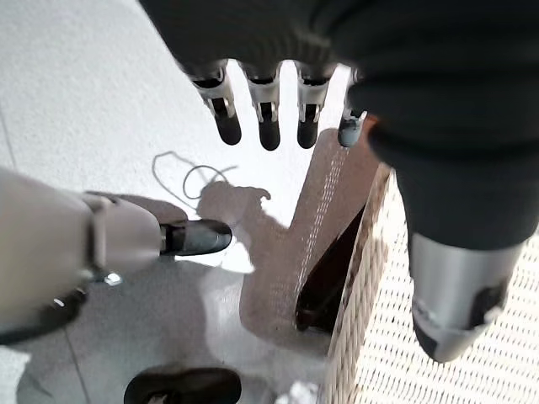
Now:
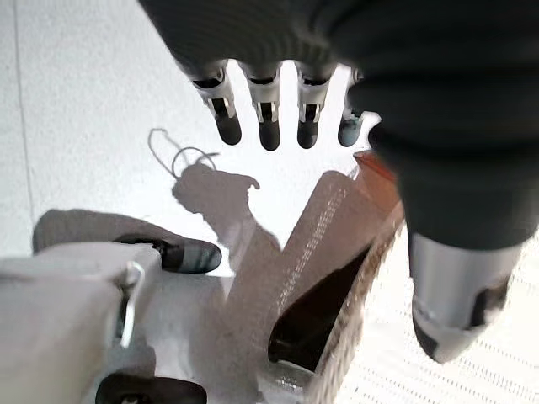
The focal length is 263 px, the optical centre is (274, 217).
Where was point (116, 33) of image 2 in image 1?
[82, 26]
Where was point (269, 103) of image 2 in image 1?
on the gripper
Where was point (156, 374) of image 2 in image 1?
[183, 366]
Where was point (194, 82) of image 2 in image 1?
on the gripper
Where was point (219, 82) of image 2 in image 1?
on the gripper
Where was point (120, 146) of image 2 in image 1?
[105, 138]
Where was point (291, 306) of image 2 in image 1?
[310, 274]
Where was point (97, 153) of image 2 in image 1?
[84, 149]
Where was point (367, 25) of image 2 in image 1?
on the gripper
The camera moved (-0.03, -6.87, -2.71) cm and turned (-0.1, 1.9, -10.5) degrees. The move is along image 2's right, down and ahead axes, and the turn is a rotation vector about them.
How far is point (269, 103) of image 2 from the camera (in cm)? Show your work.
Same point in image 1: it moves with the camera, so can't triangulate
Depth by eye ~ 15.8 cm
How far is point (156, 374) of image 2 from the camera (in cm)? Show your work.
Same point in image 1: (183, 366)
Lens distortion: small
With the camera's turn undone = (183, 366) rotated by (0.1, -1.9, 10.5) degrees = (147, 347)
Disparity in y = 347 - 374 = -27 px
Pixels from centre = 347 - 217 = 130 px
Depth = (focal length * move down - pixels from centre * move ahead) / disparity = (263 * (-6.87) - 130 * (-2.71)) / (-27) = (-1806.81 - (-352.3)) / (-27) = -1454.51 / (-27) = 53.9 cm
